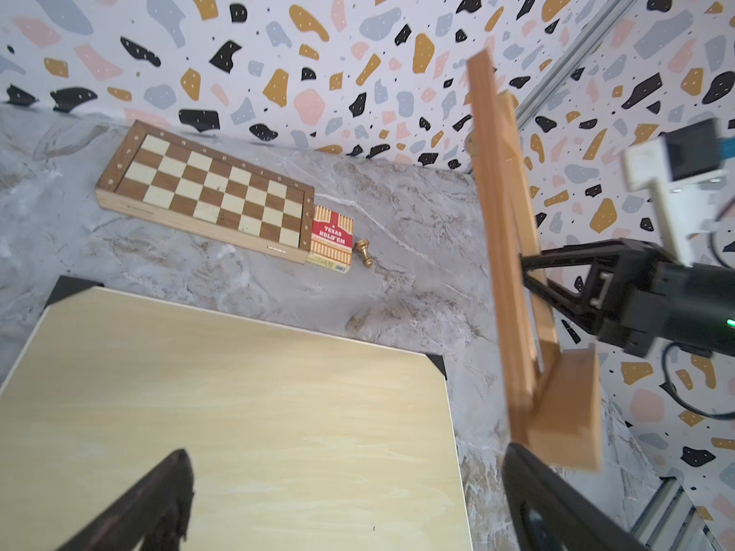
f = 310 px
Check whether the point at (641, 103) lies at a greater depth than the point at (536, 306).
Answer:
Yes.
Check whether the point at (139, 429) lies at a greater depth than the point at (393, 523).
Answer:
No.
Check whether the point at (128, 529) lies at a greater depth than the point at (262, 43).
Answer:
No.
Would you say the point at (711, 221) sits under 3.8 inches away from the camera?
Answer:
No.
What's the spatial distance between the point at (641, 103) and the point at (139, 429) in inches? Number only.
Answer:
34.5
Distance, the point at (536, 306) to the point at (128, 529) in inches? Number only.
Answer:
12.0
